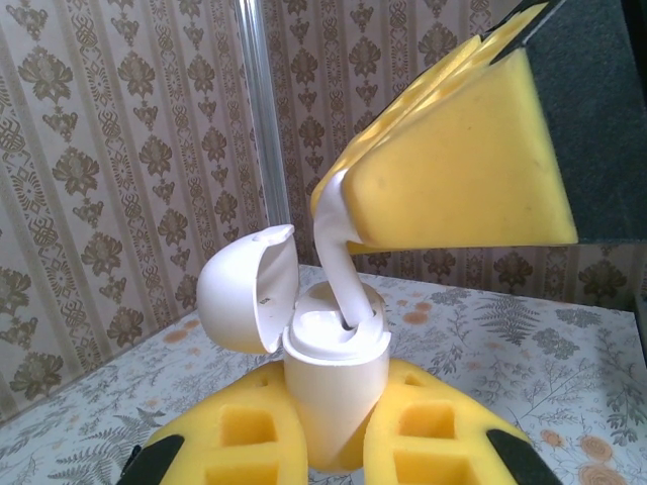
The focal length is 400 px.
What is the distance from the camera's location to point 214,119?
811 millimetres

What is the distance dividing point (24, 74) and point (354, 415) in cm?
67.1

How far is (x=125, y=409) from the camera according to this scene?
0.515 metres

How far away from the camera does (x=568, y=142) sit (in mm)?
66

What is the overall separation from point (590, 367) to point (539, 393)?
9.2cm

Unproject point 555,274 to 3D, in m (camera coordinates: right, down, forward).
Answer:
(0.412, 0.056, 0.705)

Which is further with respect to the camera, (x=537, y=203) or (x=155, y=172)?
(x=155, y=172)

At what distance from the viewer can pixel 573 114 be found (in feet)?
0.218

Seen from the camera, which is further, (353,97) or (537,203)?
(353,97)

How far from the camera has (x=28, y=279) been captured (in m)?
0.554

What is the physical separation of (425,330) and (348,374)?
22.99 inches

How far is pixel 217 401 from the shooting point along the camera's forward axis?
0.070m

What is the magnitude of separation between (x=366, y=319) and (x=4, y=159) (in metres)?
0.633

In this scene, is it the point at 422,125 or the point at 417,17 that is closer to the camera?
the point at 422,125

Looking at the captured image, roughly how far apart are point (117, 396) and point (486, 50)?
0.615 m

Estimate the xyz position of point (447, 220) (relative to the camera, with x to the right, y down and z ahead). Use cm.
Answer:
(2.1, -0.4, 6.9)

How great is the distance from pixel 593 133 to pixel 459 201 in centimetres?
2.7

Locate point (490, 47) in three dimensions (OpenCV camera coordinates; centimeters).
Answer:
(3.5, -4.2, 8.3)

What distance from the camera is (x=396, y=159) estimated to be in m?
0.069

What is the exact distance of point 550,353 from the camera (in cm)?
53.4

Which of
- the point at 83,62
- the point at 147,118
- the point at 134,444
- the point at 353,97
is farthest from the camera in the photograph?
the point at 353,97

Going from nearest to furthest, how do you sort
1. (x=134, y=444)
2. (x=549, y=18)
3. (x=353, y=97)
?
(x=549, y=18) → (x=134, y=444) → (x=353, y=97)

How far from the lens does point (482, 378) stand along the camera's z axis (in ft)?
1.652
